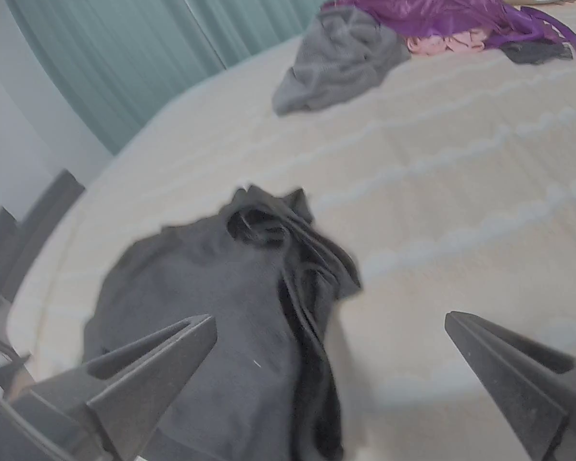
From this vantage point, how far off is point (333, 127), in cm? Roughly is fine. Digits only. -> 28
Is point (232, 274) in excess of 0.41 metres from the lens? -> No.
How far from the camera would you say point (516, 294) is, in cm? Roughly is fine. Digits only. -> 10
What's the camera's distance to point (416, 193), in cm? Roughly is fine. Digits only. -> 17
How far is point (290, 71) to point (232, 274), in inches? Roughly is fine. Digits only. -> 13
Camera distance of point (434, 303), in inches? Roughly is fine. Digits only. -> 5
